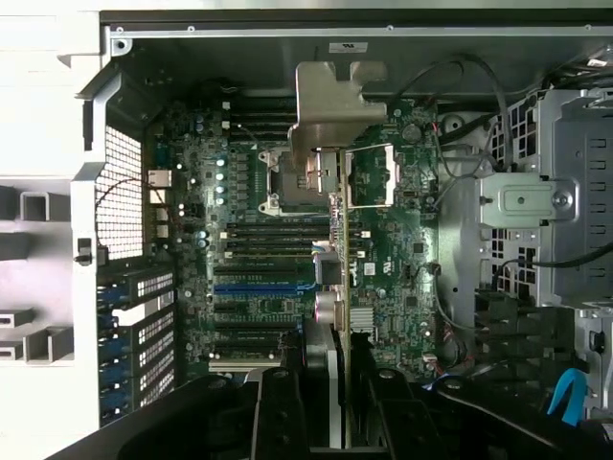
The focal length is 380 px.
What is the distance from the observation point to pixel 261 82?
0.38 metres

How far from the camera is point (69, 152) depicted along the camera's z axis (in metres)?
0.43

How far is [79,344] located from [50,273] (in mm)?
212

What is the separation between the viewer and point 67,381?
1.415ft

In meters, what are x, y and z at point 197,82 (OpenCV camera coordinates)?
(-0.106, -0.150, 0.371)

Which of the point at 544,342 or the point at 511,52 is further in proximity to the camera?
the point at 544,342

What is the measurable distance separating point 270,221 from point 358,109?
304 mm

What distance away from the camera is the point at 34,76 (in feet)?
1.40

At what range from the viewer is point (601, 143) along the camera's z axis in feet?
1.09

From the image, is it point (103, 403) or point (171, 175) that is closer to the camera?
point (103, 403)

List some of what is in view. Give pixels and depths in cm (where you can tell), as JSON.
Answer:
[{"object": "gpu", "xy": [338, 241]}, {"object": "silver bracket", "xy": [330, 104], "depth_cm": 11.0}]

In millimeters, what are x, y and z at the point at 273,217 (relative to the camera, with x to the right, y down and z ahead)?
(-35, -19, 408)

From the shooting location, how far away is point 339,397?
0.12m

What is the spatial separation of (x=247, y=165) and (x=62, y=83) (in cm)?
23.8

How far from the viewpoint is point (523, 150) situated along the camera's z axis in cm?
35.4

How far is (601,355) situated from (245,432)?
340mm

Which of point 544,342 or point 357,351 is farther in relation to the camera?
point 544,342

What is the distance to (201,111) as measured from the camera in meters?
0.41
